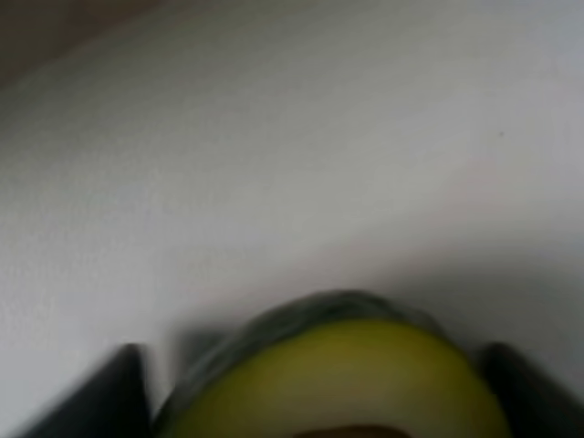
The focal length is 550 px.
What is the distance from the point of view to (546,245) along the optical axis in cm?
13.5

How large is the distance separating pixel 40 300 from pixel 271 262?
0.190ft

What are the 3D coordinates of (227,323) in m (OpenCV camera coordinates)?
(-0.017, 0.026, 0.138)

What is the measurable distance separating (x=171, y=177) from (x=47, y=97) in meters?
0.033

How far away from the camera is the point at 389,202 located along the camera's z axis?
13.4 centimetres

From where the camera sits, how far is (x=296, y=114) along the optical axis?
13.0 centimetres

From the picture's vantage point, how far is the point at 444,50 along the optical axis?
12.7 centimetres

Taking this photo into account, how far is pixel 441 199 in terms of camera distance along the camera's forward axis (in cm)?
13.3

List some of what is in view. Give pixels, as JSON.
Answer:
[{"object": "avocado", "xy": [338, 384]}]

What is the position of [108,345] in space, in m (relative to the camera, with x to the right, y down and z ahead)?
(-0.047, 0.031, 0.141)

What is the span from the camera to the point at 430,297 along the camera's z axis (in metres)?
0.137

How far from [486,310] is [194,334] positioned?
73mm

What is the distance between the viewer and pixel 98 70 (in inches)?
5.01

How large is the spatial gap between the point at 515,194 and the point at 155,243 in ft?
0.284

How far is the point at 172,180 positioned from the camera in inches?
5.19
